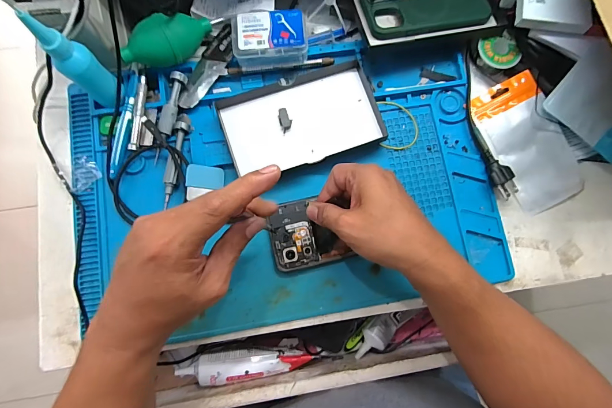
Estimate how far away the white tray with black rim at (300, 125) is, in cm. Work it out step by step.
Endpoints: (226, 143), (374, 97)
Real span: about 18.4 cm
Span in the image = sqrt((374 - 226)^2 + (143 - 97)^2) = 155 px
Focal length: about 320 px
Distance from the camera = focal length * real span / span in the image = 320 * 18.4 / 155 = 38.0 cm
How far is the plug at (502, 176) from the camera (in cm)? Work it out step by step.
Endpoints: (488, 152), (512, 196)
Real span: about 5.9 cm
Span in the image = sqrt((512 - 488)^2 + (196 - 152)^2) = 50 px
Distance from the camera = focal length * real span / span in the image = 320 * 5.9 / 50 = 37.8 cm
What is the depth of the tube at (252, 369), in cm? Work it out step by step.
Endpoints: (175, 375), (313, 356)
Real span: about 16.8 cm
Span in the image = sqrt((313 - 175)^2 + (375 - 356)^2) = 139 px
Distance from the camera = focal length * real span / span in the image = 320 * 16.8 / 139 = 38.7 cm
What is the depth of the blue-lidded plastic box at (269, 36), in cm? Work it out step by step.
Endpoints: (232, 41), (307, 41)
Real span: about 8.9 cm
Span in the image = 307 - 232 = 75 px
Distance from the camera = focal length * real span / span in the image = 320 * 8.9 / 75 = 38.0 cm
